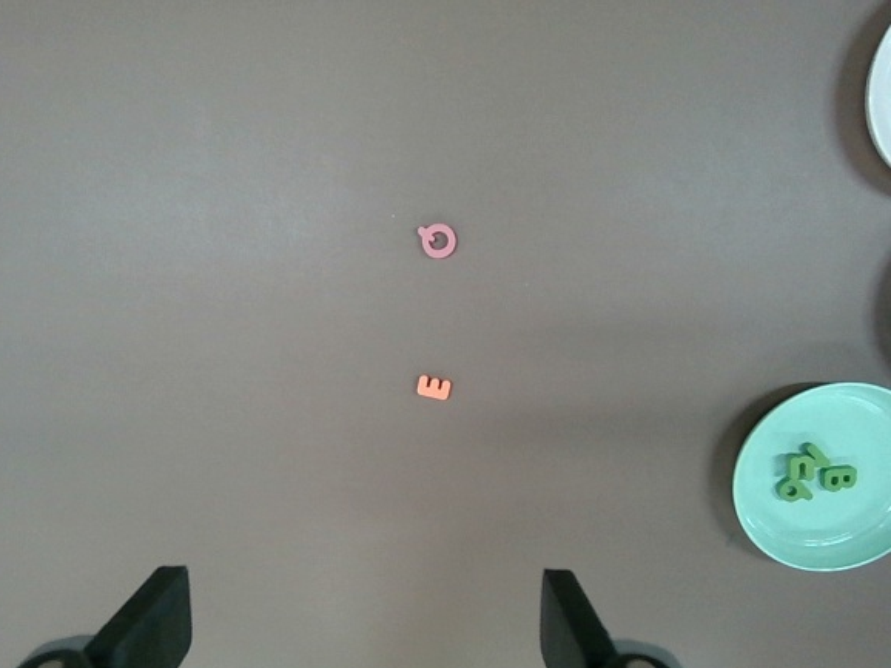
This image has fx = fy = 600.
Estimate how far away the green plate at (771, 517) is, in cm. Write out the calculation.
Real span ≈ 19.4 cm
Edge pixels: (810, 387), (810, 571)
Span in the image = 571 - 387 = 184 px
Depth = focal length × real span / span in the image = 600 × 19.4 / 184 = 63.3 cm
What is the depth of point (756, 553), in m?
0.636
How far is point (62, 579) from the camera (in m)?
0.680
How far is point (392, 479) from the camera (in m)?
0.637
